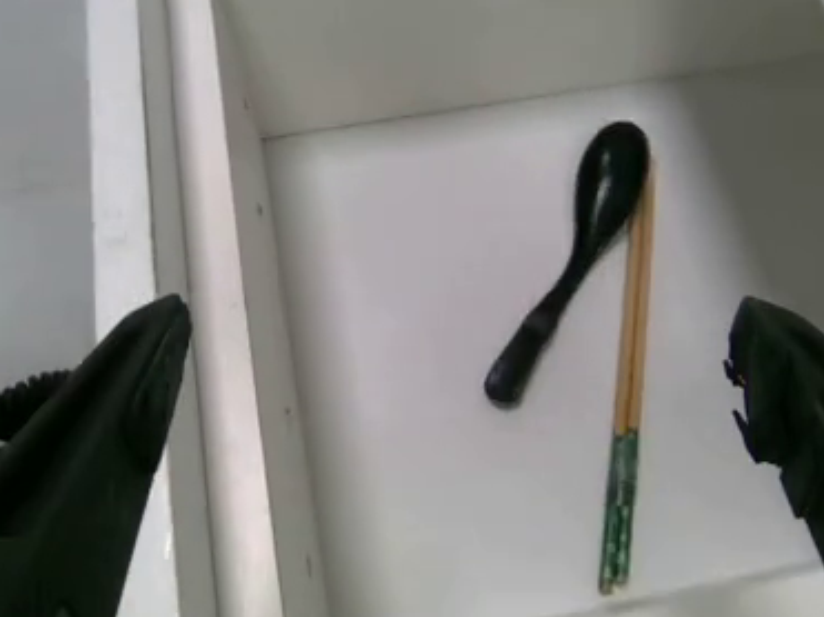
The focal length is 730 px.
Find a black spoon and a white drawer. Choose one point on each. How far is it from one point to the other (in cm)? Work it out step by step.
Black spoon: at (614, 158), depth ≈ 39.5 cm
White drawer: at (358, 89), depth ≈ 40.6 cm
Difference in the image plane ≈ 14.6 cm
Depth difference = 40.6 − 39.5 = 1.1 cm
Straight-line distance = √(difference in the image plane² + depth difference²) = √(14.6² + 1.1²) = 14.6 cm
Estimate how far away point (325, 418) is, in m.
0.38
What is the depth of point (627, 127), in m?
0.40
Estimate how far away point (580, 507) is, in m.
0.36
